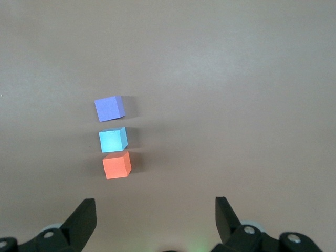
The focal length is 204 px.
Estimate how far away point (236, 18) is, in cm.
55.5
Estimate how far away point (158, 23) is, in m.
0.566
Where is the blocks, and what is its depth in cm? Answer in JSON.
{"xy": [116, 166], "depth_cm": 58.9}
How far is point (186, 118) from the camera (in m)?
0.615
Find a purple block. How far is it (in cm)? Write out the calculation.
Pixel: (109, 108)
Opposite edges: (97, 111), (123, 105)
Size in the image = sqrt((123 - 97)^2 + (111 - 105)^2) = 27 px
Actual size ≈ 7.5 cm
Distance = focal length * actual size / size in the image = 204 * 7.5 / 27 = 56.7 cm
